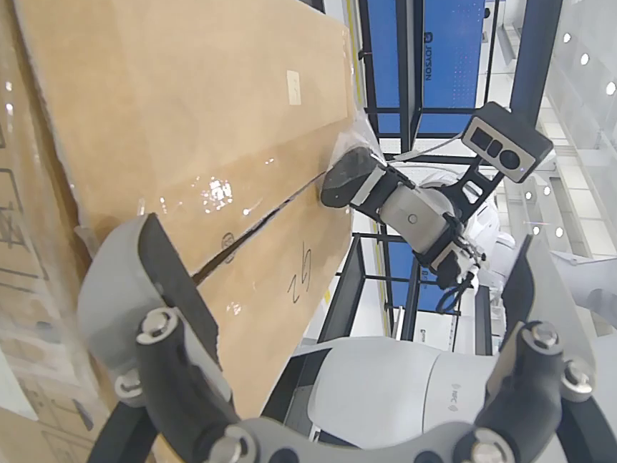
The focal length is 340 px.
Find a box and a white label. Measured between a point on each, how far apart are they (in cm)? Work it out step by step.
Box: pixel (101, 73), depth ~ 9.1 cm
White label: pixel (293, 76), depth ~ 21.2 cm
Difference across the image ~ 5.9 cm
Depth difference = 21.2 - 9.1 = 12.1 cm
Total distance = sqrt(difference across the image**2 + depth difference**2) = sqrt(5.9**2 + 12.1**2) = 13.5 cm
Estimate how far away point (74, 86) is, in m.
0.084
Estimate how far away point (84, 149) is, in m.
0.087
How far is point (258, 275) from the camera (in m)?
0.184
